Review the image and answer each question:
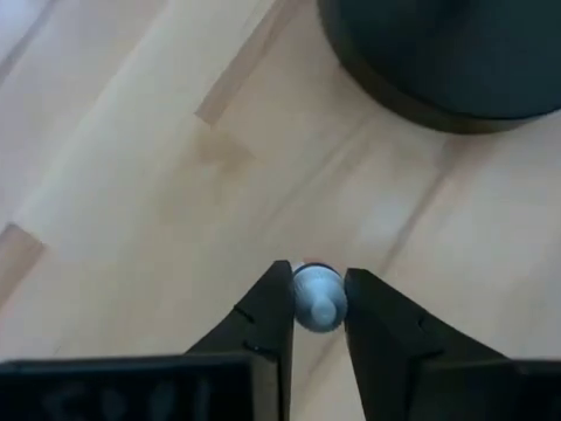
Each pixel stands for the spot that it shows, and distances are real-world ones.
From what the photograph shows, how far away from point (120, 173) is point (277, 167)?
7.6 cm

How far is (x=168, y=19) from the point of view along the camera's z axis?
18.6 cm

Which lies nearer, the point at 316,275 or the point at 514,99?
the point at 316,275

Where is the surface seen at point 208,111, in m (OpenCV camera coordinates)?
(-0.035, -0.048, 0.185)

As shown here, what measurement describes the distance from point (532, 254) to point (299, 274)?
144mm

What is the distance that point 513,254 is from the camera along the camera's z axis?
0.593ft

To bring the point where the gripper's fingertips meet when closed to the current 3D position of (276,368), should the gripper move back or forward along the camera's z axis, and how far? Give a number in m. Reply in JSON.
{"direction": "back", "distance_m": 0.065}

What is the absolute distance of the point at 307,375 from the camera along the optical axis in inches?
7.20

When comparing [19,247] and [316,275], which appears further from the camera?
[19,247]

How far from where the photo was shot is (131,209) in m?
0.185

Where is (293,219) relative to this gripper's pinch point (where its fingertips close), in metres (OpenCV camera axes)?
(-0.006, -0.016, 0.075)

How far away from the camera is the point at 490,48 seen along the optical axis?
0.156m

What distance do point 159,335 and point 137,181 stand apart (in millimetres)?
75

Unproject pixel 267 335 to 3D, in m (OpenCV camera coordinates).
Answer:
(-0.002, 0.021, 0.064)

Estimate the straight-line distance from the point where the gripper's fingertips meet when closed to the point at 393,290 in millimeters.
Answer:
27

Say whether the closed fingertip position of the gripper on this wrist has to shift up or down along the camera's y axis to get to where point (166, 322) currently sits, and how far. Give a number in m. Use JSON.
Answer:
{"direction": "down", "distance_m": 0.034}

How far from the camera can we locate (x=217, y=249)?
18.4 centimetres

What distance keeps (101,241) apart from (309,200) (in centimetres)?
10.3

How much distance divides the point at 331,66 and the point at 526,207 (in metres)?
0.118

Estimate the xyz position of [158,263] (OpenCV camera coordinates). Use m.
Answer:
(-0.059, 0.026, 0.185)

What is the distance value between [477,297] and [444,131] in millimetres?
82

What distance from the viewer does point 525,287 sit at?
0.591 ft

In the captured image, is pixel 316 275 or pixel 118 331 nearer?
pixel 316 275

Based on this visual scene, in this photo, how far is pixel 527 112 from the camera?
0.155 metres

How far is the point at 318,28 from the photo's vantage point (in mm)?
185
